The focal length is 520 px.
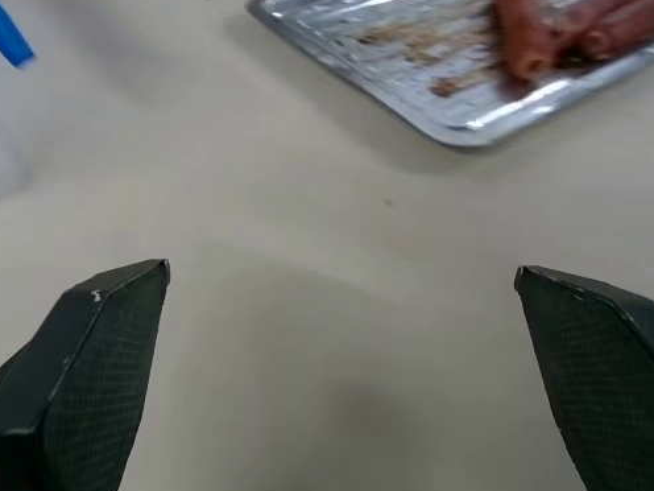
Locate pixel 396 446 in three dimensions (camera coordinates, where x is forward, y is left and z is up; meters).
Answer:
(0.112, -0.015, -0.044)

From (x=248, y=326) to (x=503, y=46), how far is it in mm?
176

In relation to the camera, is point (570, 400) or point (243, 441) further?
point (243, 441)

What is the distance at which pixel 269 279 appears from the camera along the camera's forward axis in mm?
139

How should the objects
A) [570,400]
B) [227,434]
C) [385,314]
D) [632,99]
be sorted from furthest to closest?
[632,99] > [385,314] > [227,434] > [570,400]

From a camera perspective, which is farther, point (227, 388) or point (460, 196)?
point (460, 196)

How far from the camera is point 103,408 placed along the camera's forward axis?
6.8 cm

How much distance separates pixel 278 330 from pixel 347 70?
0.407 feet

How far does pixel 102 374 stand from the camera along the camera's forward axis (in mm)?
68

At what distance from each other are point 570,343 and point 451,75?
0.497 feet

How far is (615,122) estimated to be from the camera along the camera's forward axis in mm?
199

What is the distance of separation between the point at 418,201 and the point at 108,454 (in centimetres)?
11.9

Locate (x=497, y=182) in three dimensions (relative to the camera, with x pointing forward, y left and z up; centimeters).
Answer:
(17.2, -5.6, 2.0)

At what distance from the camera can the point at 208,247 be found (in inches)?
5.72

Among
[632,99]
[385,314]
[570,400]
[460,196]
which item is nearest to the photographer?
[570,400]

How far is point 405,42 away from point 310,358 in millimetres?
157

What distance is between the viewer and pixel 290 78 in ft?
0.680

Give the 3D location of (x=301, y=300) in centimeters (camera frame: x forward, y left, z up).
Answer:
(13.6, 0.7, -1.4)

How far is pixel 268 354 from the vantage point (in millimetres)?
123

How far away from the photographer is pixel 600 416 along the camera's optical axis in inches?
2.96

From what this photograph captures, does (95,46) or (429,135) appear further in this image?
(95,46)

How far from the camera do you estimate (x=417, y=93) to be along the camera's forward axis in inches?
7.84

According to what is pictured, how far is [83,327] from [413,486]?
0.075m
